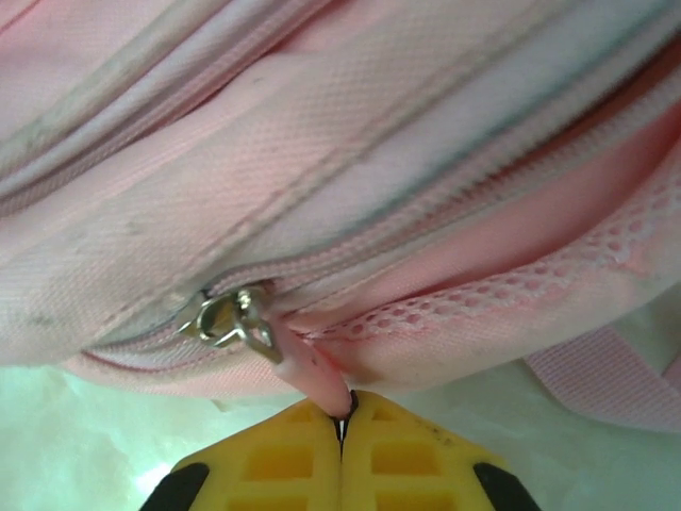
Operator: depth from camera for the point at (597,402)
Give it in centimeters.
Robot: 11.8 centimeters.
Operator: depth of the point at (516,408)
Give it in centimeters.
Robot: 12.5 centimeters.
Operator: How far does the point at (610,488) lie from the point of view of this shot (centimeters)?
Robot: 11.6 centimeters.
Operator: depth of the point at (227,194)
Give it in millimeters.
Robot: 69 millimeters.
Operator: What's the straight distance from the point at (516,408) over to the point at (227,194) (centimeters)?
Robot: 10.6 centimeters.
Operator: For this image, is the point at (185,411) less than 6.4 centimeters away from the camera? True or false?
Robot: False.
